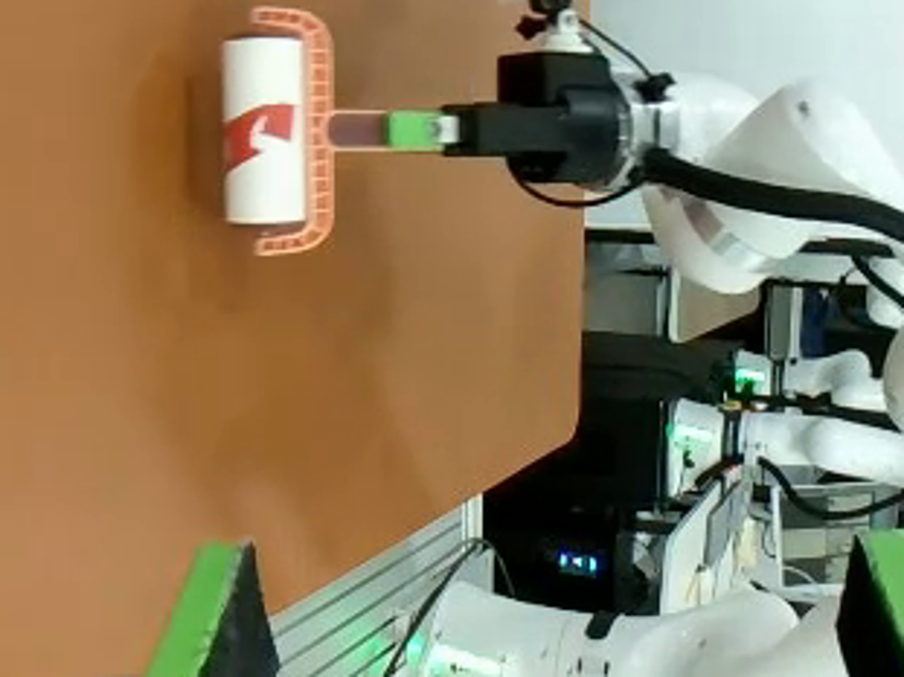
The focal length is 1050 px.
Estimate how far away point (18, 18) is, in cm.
43.0
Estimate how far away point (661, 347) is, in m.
2.075
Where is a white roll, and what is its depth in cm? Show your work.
Pixel: (263, 68)
Edge pixels: (262, 38), (266, 221)
Span in the image = √((266 − 262)² + (221 − 38)²) = 183 px
Actual span ≈ 9.7 cm
Distance = focal length × actual span / span in the image = 1050 × 9.7 / 183 = 55.7 cm
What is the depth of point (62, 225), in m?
0.468
